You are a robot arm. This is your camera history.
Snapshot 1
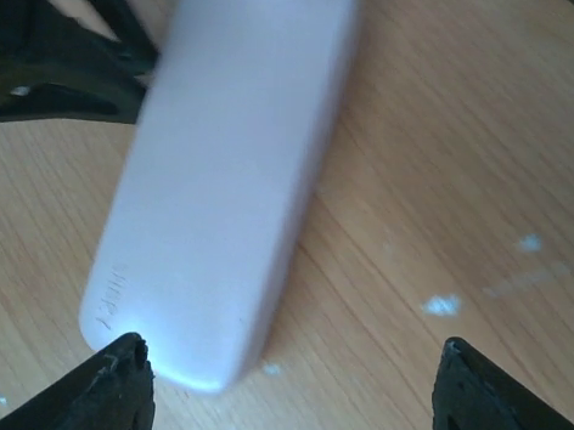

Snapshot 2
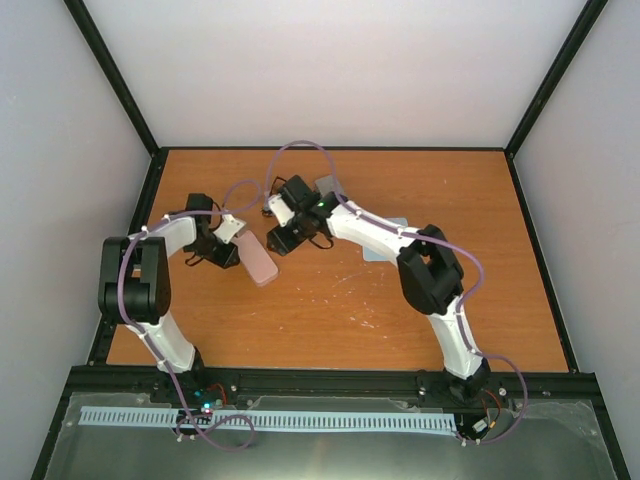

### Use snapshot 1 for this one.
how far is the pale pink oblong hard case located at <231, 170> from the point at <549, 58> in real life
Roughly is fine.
It's about 13 cm.

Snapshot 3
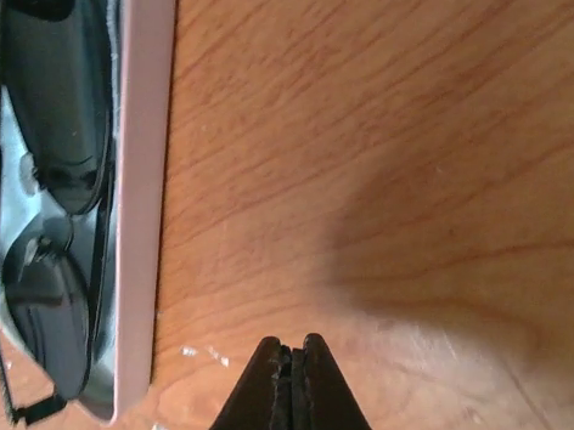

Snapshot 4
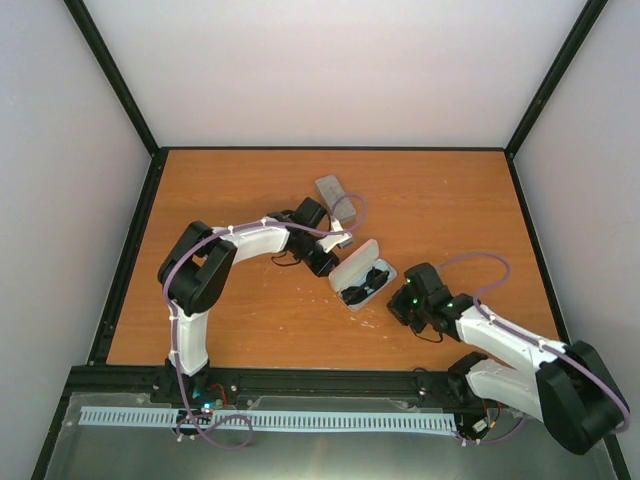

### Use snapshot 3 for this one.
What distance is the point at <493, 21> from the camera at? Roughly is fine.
Approximately 7 cm.

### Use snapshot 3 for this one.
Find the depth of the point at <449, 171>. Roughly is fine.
Around 8 cm.

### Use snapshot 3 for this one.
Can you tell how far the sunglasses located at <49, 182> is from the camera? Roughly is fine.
Roughly 12 cm.

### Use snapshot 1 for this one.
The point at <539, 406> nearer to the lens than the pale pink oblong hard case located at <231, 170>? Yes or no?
yes

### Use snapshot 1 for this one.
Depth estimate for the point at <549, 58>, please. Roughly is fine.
The depth is 17 cm.

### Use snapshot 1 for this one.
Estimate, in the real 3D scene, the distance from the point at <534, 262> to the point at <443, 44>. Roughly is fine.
Close to 9 cm.

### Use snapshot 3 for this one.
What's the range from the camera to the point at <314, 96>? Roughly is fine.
The point at <314, 96> sits about 9 cm away.

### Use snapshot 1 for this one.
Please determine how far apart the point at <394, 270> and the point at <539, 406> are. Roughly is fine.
My estimate is 12 cm.

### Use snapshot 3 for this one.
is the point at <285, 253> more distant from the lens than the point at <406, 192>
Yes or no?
yes

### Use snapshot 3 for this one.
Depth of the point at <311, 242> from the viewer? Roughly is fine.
About 11 cm.

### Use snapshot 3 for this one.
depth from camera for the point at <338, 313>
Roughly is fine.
Somewhere near 11 cm.

